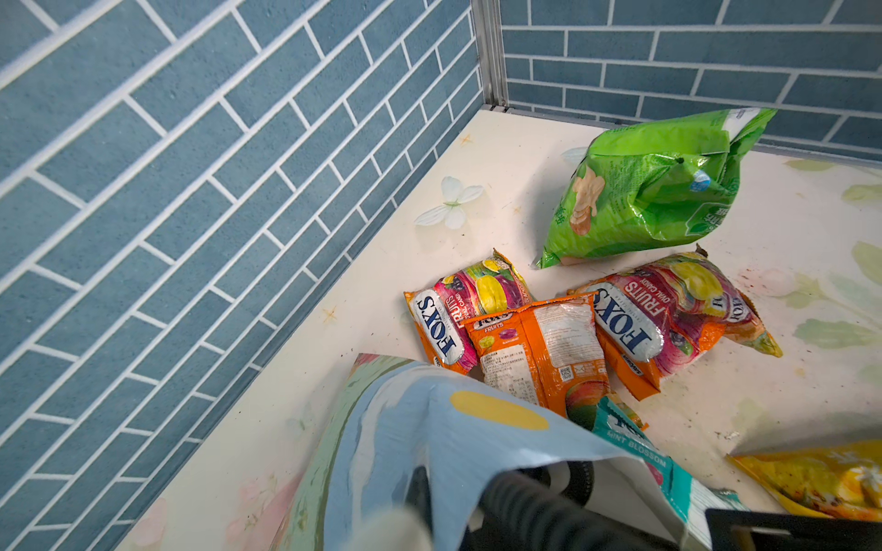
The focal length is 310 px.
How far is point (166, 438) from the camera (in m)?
0.424
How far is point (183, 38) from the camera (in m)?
0.282
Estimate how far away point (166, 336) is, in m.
0.371
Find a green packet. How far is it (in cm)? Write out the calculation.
Position in the image: (653, 191)
Edge pixels: (644, 123), (667, 246)
Span in pixels = sqrt((667 - 644)^2 + (246 - 123)^2) = 125 px
True span ≈ 11.6 cm
Distance = focal length * true span / span in pixels = 310 * 11.6 / 125 = 28.8 cm
